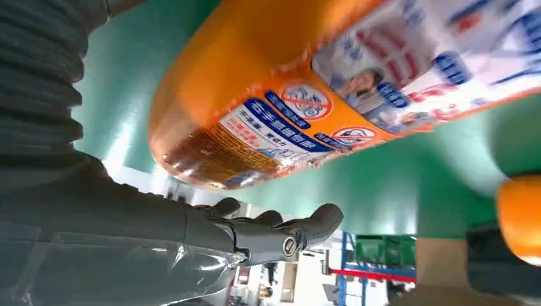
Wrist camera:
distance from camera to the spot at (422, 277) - 0.661 m.
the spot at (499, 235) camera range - 0.415 m.
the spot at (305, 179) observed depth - 0.356 m.
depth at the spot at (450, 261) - 0.622 m.
